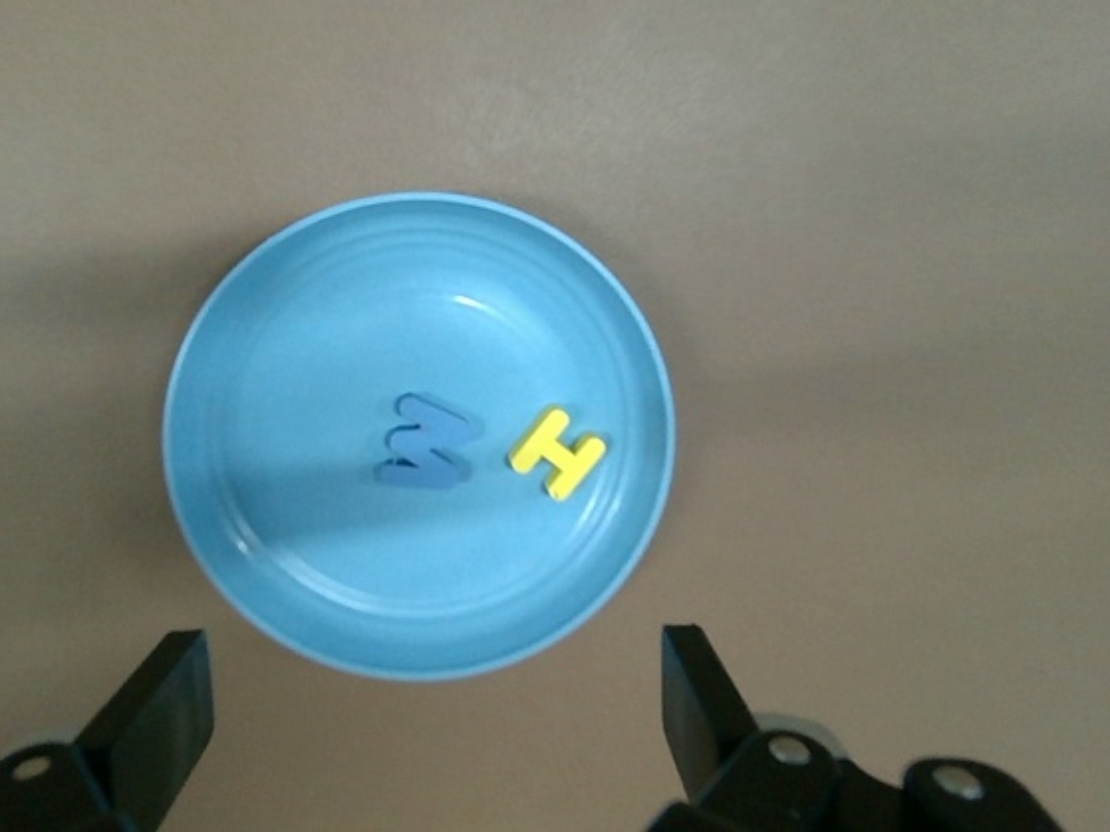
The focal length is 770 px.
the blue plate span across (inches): 7.8
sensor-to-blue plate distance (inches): 12.1
